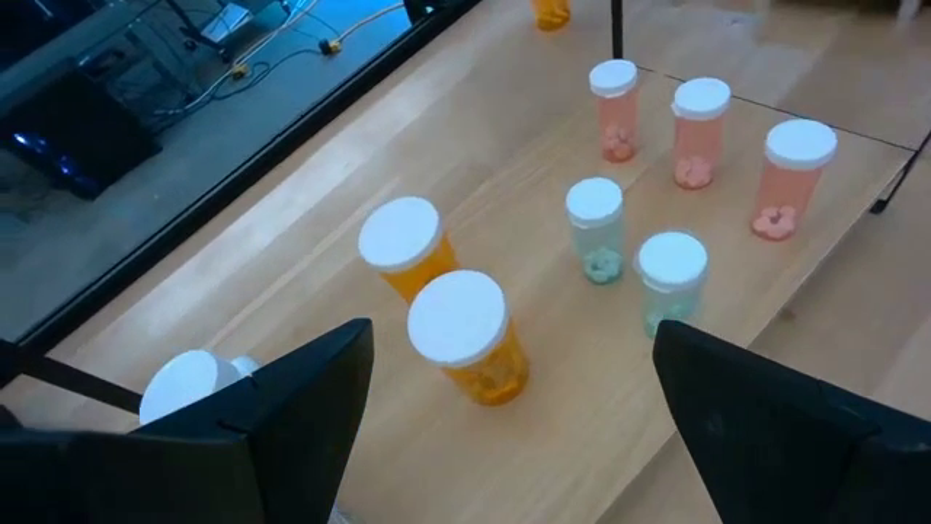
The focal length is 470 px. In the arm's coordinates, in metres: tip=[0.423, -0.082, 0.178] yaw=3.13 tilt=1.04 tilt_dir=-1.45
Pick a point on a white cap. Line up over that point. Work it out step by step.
White cap: at (457, 315)
Going straight down, the gripper lands at: (560, 490)
Gap right in the image ≈ -0.032 m
Gap up in the image ≈ 0.057 m
Image right, in the arm's axes = (cos(yaw), sin(yaw)) = (cos(3.13), sin(3.13)) = (-1.000, 0.012)
Image up, in the arm's axes = (-sin(yaw), cos(yaw)) = (-0.012, -1.000)
Move = gap right × image right + gap up × image up = -0.032 × (-1.000, 0.012) + 0.057 × (-0.012, -1.000) = (0.031, -0.057) m
Goal = tip + move = (0.423, -0.082) + (0.031, -0.057) = (0.454, -0.139) m
Distance to move = √(0.031² + (-0.057)²) = 0.065 m
Lined up before moving (within 0.02 m)? 0.065 ≥ 0.02, so no
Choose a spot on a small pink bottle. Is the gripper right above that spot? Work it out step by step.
Small pink bottle: at (613, 77)
Going straight down, the gripper lands at: (560, 490)
Gap right in the image ≈ 0.060 m
Gap up in the image ≈ 0.199 m
Image right, in the arm's axes = (cos(yaw), sin(yaw)) = (cos(3.13), sin(3.13)) = (-1.000, 0.012)
Image up, in the arm's axes = (-sin(yaw), cos(yaw)) = (-0.012, -1.000)
Move = gap right × image right + gap up × image up = 0.060 × (-1.000, 0.012) + 0.199 × (-0.012, -1.000) = (-0.062, -0.198) m
Goal = tip + move = (0.423, -0.082) + (-0.062, -0.198) = (0.361, -0.280) m
Distance to move = √((-0.062)² + (-0.198)²) = 0.207 m
Lined up (within 0.02 m)? 0.207 ≥ 0.02, so no
